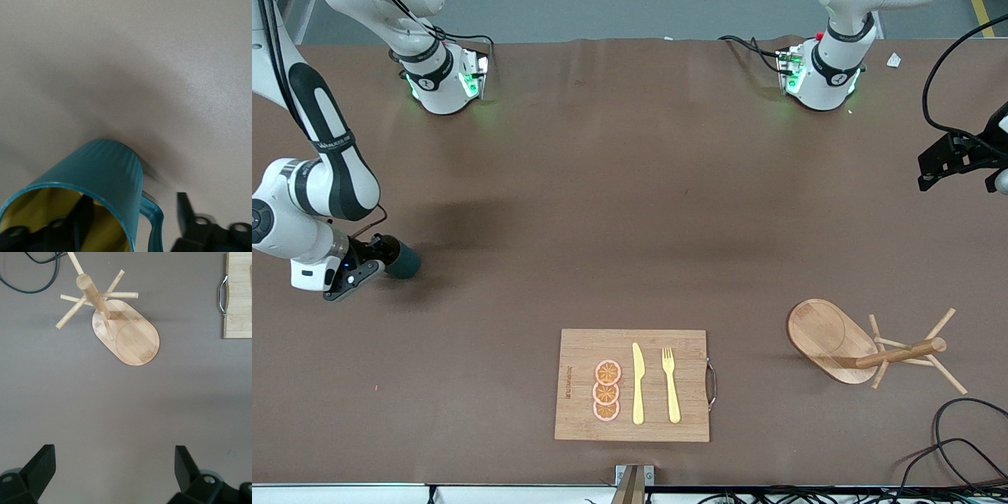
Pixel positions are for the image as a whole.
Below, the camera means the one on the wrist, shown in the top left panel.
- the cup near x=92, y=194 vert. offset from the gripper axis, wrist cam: Up by 3.0 cm
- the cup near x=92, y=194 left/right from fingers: Left by 1.9 cm
